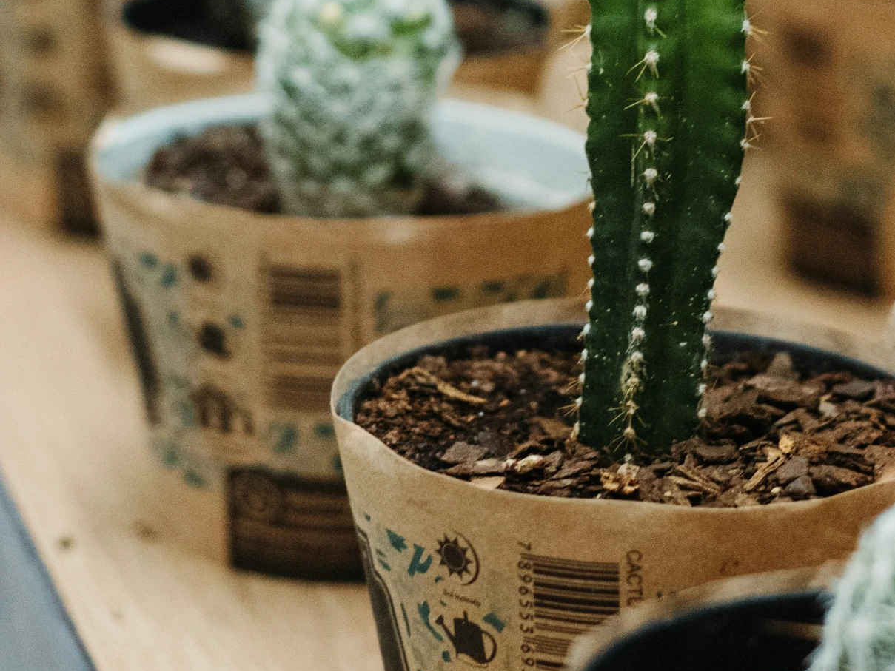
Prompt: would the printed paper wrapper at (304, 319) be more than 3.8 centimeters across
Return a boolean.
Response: True

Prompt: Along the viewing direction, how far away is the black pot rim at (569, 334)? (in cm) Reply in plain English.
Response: About 47.2 centimeters from the camera.

